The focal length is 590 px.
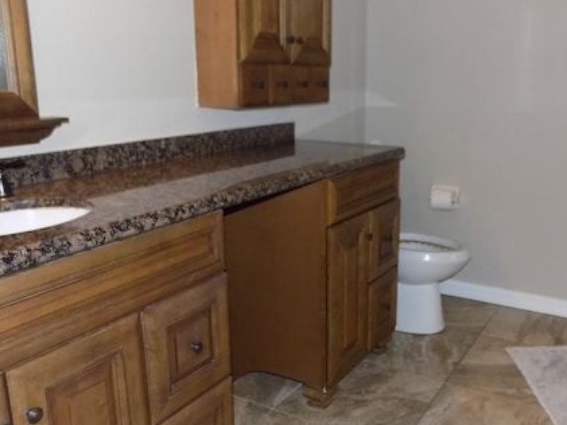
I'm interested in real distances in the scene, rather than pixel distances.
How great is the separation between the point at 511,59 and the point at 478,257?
0.98 metres

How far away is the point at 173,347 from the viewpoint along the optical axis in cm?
137

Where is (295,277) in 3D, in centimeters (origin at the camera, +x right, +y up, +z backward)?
(4, -22, -202)

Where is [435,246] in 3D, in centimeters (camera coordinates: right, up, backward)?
(71, -16, -269)

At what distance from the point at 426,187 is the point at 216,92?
1365mm

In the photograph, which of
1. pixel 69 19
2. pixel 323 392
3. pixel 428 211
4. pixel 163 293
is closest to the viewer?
pixel 163 293

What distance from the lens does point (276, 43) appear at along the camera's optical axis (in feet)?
7.05

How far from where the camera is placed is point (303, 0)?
2.25 metres

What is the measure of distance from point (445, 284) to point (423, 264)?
2.24 feet

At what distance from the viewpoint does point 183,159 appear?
6.85ft

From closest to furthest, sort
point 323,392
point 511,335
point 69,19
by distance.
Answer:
point 69,19 → point 323,392 → point 511,335

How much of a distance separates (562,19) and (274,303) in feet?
5.77

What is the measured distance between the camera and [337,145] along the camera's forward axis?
94.6 inches

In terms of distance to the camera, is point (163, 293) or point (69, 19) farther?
point (69, 19)

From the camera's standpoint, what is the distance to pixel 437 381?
7.26 feet

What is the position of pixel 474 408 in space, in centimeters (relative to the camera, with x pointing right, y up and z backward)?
(68, -70, -203)

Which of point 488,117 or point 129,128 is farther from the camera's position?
point 488,117

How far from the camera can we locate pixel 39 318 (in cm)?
108

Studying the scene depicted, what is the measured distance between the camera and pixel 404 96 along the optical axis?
2992 mm

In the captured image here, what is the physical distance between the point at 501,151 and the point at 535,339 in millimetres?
896

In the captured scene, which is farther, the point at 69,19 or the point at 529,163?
the point at 529,163

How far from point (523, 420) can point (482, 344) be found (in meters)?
0.57

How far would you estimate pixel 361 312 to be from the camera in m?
2.18
